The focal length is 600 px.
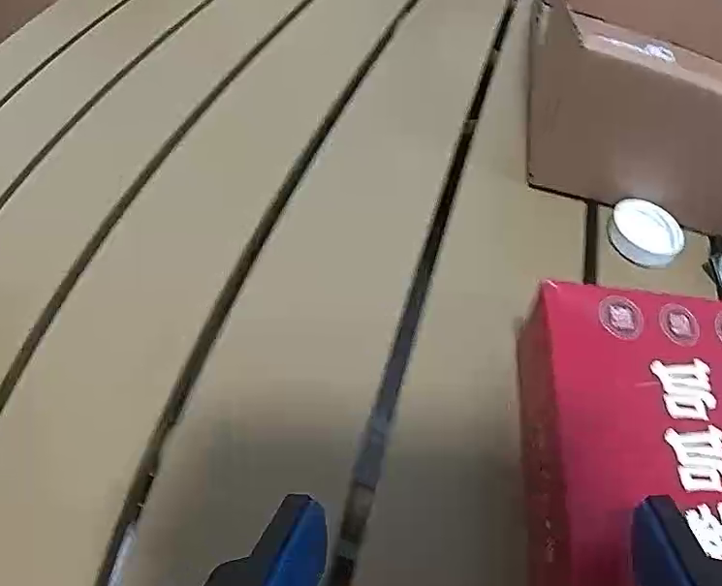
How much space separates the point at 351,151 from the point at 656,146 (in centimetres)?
11.8

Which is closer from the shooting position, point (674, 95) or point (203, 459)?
point (203, 459)

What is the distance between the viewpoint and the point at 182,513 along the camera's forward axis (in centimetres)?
14.3

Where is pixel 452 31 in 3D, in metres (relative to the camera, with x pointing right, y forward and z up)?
(0.046, 0.313, 0.148)

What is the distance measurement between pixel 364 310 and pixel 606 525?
0.323ft

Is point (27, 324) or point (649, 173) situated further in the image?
point (649, 173)

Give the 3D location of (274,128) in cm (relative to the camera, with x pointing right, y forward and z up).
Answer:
(-3.7, 24.2, 6.8)

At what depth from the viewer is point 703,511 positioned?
0.377ft

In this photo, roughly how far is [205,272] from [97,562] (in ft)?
0.32

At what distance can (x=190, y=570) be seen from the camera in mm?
134

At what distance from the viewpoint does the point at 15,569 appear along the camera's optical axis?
0.421 ft

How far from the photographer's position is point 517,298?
0.635ft

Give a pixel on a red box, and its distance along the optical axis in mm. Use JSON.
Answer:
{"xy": [684, 452], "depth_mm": 125}

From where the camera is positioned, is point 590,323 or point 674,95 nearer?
point 590,323

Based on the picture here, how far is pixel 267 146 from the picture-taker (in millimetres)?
234

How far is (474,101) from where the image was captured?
0.898 ft

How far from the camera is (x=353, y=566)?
138 mm

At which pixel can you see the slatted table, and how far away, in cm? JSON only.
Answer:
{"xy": [190, 278], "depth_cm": 19.0}

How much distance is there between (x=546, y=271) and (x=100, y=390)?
0.15m
